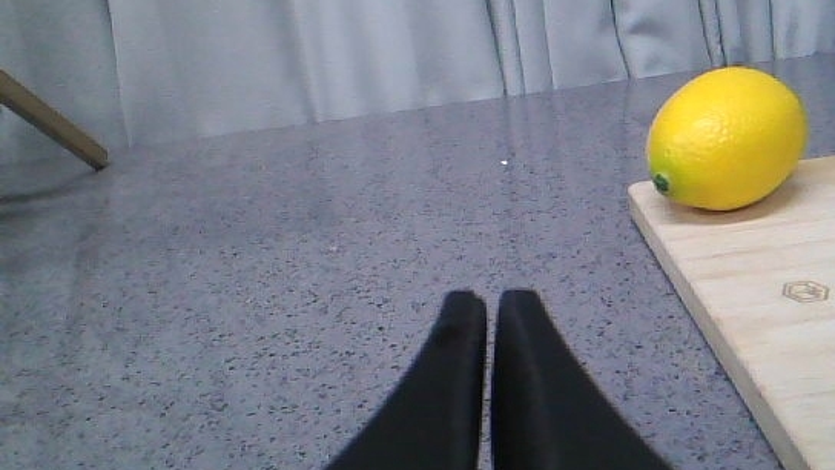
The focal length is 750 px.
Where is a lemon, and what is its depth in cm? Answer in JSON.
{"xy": [728, 135], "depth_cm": 35.1}
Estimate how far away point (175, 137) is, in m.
0.74
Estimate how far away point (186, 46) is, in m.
0.71
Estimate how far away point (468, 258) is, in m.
0.41
